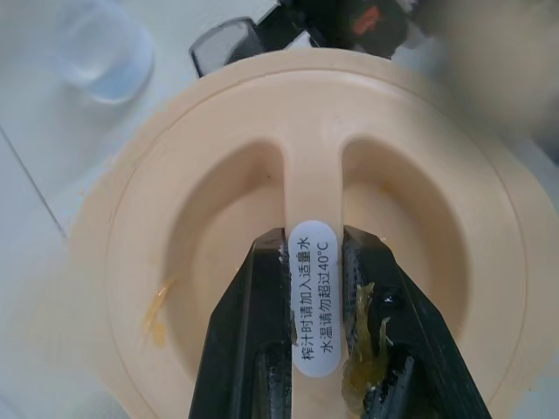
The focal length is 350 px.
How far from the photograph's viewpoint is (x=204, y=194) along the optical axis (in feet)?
0.36

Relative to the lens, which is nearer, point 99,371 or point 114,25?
point 99,371

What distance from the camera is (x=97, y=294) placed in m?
0.10

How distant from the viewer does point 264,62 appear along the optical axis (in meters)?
0.11

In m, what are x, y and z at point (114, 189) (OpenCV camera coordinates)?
(-0.049, -0.006, 0.105)

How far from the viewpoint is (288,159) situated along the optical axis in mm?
101

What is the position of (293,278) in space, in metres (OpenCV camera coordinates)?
(0.004, 0.018, 0.091)

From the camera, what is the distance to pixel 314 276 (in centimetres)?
9.1

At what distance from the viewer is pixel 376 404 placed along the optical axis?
0.07m

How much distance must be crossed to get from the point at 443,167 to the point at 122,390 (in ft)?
0.37

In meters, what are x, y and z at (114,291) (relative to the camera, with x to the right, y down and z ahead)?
(-0.047, 0.024, 0.101)

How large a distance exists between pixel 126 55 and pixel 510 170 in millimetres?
339

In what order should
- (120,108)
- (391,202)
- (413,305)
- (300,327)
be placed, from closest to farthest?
(413,305) → (300,327) → (391,202) → (120,108)

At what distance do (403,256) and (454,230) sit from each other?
0.02m

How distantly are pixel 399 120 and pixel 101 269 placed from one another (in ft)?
0.33

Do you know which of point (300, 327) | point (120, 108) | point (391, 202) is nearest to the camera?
point (300, 327)

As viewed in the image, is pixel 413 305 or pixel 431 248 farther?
pixel 431 248

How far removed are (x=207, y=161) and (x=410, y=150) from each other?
0.06 metres

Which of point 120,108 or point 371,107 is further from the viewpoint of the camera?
point 120,108

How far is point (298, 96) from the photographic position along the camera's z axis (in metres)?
0.11

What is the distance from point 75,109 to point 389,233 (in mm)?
331

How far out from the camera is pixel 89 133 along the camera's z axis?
0.33 m

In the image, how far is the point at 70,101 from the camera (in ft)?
1.09
